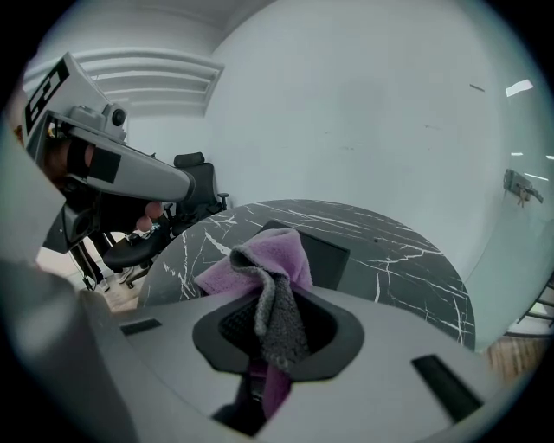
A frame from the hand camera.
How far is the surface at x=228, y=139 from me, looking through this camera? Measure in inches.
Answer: about 42.9 in
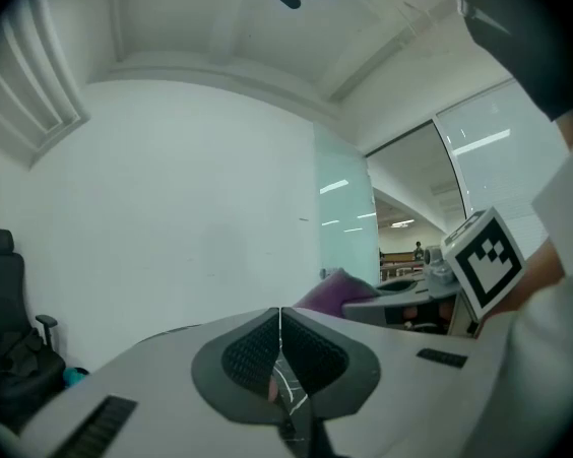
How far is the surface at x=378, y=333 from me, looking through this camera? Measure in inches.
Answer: about 2.5 in
